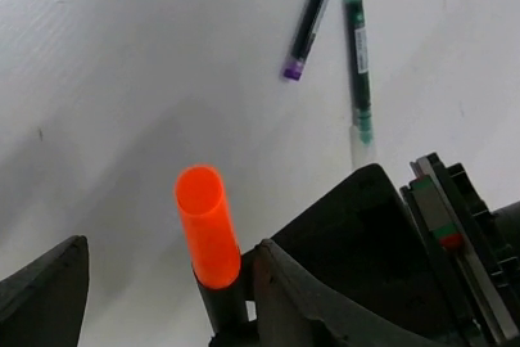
**Do you know how wide the orange-capped highlighter @ <198, 188> is? Report lengths in millimetres.**
14mm.

